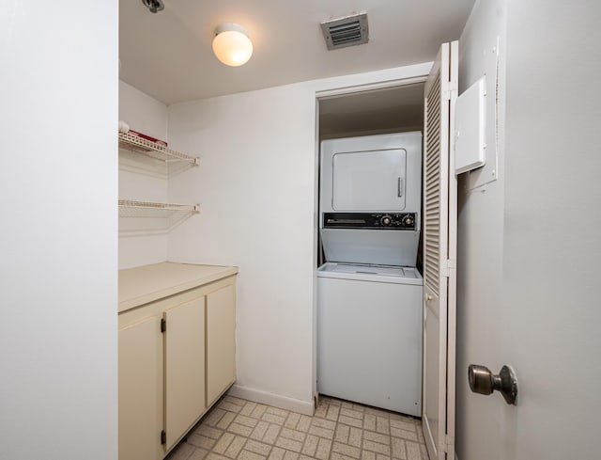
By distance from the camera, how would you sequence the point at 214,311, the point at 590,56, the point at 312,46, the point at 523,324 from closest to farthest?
1. the point at 590,56
2. the point at 523,324
3. the point at 312,46
4. the point at 214,311

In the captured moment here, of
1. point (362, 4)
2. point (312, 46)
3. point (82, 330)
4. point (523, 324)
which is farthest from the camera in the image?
point (312, 46)

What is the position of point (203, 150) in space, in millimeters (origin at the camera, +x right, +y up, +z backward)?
(-845, 694, -2229)

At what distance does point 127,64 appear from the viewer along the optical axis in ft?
5.71

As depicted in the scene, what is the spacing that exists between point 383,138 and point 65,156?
2093 millimetres

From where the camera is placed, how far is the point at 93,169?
0.68 meters

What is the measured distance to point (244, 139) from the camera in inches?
82.8

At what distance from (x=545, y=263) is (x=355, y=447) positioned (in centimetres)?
176

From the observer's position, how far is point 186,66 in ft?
5.77

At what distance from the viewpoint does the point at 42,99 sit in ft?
1.89

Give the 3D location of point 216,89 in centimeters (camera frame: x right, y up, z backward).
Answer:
(-68, 113, -207)

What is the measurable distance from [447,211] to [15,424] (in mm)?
1620

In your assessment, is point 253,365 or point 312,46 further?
point 253,365

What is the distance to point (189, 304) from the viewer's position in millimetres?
1585

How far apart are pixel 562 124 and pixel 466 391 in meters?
1.41

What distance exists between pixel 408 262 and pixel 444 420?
1.28 metres

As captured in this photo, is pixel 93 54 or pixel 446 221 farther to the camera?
pixel 446 221

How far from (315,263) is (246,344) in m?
0.89

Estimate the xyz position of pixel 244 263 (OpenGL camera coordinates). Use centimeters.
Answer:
(-46, -28, -211)

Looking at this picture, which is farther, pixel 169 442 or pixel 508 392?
pixel 169 442

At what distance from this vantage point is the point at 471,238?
1261mm

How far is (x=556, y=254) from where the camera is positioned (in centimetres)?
44

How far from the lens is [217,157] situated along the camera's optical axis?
2184 mm
